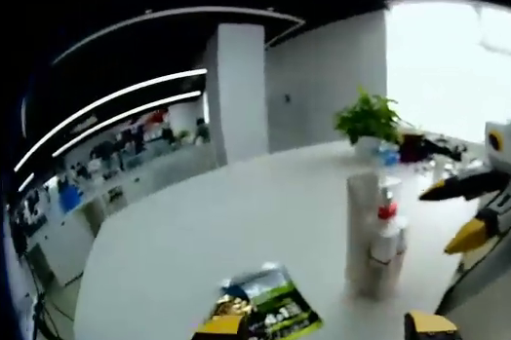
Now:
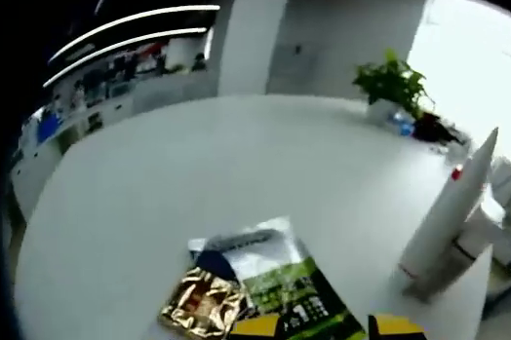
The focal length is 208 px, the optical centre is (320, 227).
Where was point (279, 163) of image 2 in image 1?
[275, 221]
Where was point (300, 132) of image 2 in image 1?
[293, 190]
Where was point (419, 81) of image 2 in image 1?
[390, 108]
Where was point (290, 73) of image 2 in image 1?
[287, 123]
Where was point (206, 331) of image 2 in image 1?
hidden
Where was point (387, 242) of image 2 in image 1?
hidden
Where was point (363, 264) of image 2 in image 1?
[328, 281]
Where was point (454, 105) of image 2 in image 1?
[441, 114]
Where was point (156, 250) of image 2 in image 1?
[199, 289]
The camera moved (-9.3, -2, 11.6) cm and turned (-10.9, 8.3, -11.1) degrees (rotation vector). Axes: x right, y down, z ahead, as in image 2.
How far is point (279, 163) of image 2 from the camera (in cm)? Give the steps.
Match in image 1: (275, 221)
Lens distortion: small
Corrected for the turn = (275, 221) rotated by (10.9, -8.3, 11.1) degrees = (247, 167)
Parallax in x = 247 - 279 = -32 px
Pixels from centre = 247 - 320 = -73 px
Depth = (focal length × move right - pixels from centre × move ahead) / parallax = (208 × (-9.3) - (-73) × 11.6) / (-32) = (-1934.4 - (-846.8)) / (-32) = -1087.6 / (-32) = 34.0 cm
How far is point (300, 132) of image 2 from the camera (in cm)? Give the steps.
Match in image 1: (293, 190)
Lens distortion: too large to triangulate
Estimated depth ≈ 49.6 cm
